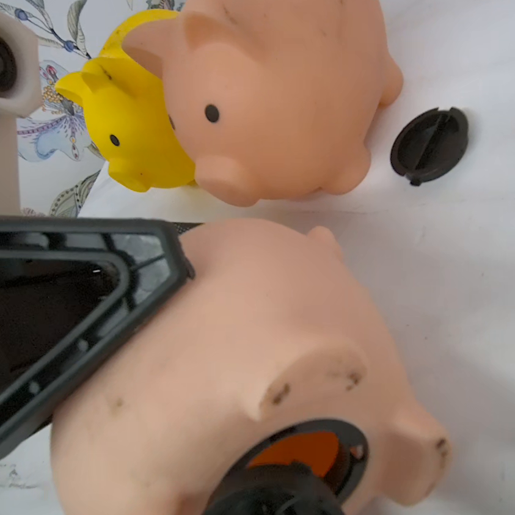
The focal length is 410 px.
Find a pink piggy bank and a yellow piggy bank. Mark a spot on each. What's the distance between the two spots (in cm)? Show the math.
Pink piggy bank: pixel (273, 63), depth ≈ 15.3 cm
Yellow piggy bank: pixel (114, 88), depth ≈ 25.3 cm
Difference across the image ≈ 10.5 cm
Depth difference = 25.3 − 15.3 = 10.0 cm
Straight-line distance = √(difference across the image² + depth difference²) = √(10.5² + 10.0²) = 14.5 cm
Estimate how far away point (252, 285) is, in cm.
9.1
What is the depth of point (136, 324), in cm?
9.0
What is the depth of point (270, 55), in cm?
15.2
